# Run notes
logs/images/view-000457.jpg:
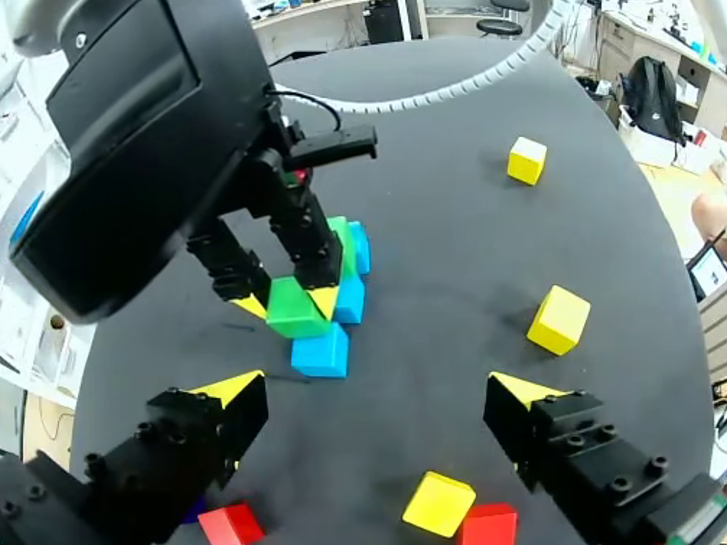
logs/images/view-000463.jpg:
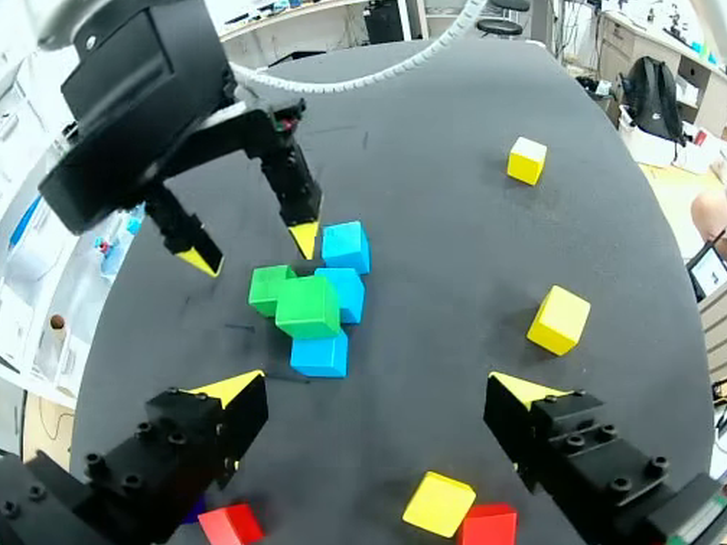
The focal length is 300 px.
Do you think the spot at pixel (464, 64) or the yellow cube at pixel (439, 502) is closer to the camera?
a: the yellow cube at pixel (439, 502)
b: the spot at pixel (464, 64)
a
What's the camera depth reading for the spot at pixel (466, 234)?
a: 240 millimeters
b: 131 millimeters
a
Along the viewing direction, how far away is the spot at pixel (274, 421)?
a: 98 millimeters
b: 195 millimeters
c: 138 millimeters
b
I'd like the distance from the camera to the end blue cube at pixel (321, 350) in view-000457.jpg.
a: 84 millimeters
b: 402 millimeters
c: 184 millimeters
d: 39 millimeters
c
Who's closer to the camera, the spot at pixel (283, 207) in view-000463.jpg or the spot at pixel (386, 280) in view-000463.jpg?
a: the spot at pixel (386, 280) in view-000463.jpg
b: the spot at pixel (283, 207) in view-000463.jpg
b
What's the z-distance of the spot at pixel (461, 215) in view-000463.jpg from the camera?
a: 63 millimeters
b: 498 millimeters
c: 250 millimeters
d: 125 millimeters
c
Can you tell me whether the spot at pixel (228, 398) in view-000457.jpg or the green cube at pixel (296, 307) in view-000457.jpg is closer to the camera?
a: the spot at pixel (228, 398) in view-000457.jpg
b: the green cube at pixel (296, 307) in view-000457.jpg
a
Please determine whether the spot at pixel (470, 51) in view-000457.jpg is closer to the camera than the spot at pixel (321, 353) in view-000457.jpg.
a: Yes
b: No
b
